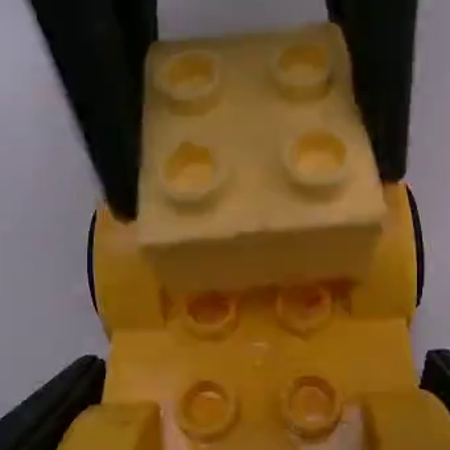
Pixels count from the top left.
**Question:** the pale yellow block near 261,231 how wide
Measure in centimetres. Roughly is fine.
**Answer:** About 3 centimetres.

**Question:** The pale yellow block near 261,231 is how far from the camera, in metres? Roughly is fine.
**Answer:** Depth: 0.07 metres.

